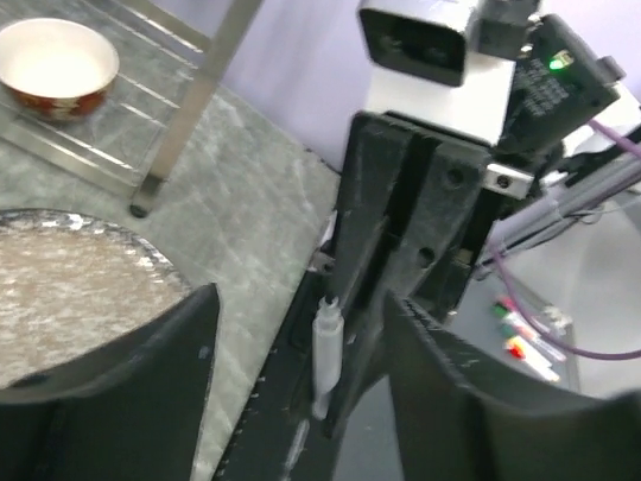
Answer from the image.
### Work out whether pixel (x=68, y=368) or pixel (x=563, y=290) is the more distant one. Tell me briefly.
Pixel (x=563, y=290) is the farther one.

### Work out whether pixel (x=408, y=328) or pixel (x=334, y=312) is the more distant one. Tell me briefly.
Pixel (x=334, y=312) is the farther one.

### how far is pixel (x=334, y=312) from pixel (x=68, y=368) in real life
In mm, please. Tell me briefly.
Roughly 113 mm.

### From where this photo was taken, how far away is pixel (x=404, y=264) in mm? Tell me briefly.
The camera is 186 mm from pixel (x=404, y=264).

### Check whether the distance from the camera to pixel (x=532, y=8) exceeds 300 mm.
no

